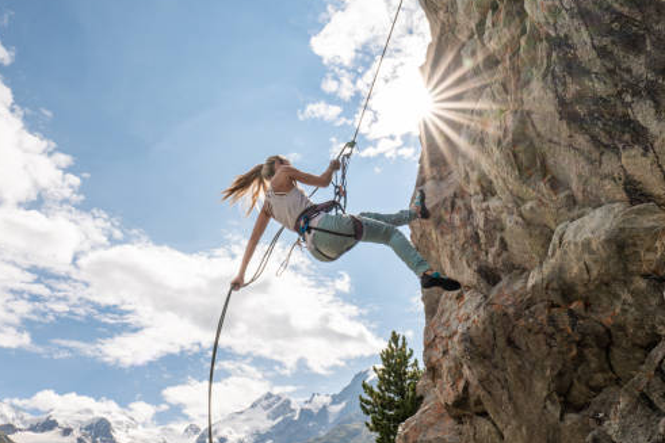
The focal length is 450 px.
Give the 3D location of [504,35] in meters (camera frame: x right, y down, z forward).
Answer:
(4.09, -4.41, 10.67)

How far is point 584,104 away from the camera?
8555mm

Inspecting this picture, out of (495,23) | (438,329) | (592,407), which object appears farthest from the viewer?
(438,329)

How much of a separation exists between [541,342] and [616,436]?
2.47 m

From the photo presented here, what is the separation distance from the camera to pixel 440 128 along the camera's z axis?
14.6m

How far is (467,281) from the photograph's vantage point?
13.1 metres

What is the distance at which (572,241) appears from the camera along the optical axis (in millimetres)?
8830

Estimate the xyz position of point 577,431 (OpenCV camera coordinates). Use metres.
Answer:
(4.63, 3.95, 8.86)

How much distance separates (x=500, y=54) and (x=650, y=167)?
4820 mm

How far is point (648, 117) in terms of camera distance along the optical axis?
293 inches

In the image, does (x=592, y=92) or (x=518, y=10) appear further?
(x=518, y=10)

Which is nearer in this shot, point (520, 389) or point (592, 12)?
point (592, 12)

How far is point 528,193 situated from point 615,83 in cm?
300

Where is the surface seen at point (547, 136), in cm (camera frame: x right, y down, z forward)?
(454, -181, 960)

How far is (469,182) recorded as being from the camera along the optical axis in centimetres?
1265

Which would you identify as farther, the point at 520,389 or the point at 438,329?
the point at 438,329

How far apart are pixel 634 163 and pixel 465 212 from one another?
18.1ft

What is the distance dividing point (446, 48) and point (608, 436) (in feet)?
36.2

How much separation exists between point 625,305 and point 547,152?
3.37 metres

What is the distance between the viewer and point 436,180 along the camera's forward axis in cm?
1479

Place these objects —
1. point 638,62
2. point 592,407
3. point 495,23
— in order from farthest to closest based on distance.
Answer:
point 495,23, point 592,407, point 638,62

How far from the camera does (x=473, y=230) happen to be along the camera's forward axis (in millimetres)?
12624

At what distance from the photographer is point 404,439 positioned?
47.0ft
